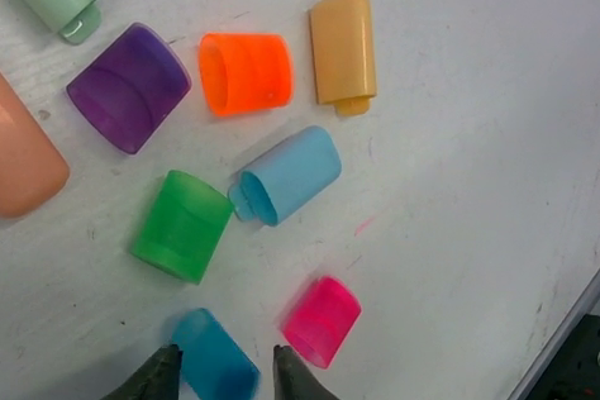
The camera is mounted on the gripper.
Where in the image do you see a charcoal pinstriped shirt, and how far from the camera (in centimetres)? Not in this picture.
Left/right offset of the blue cap at x=218, y=370 with respect to the end effector? I need it in centimetres. 0.5 left
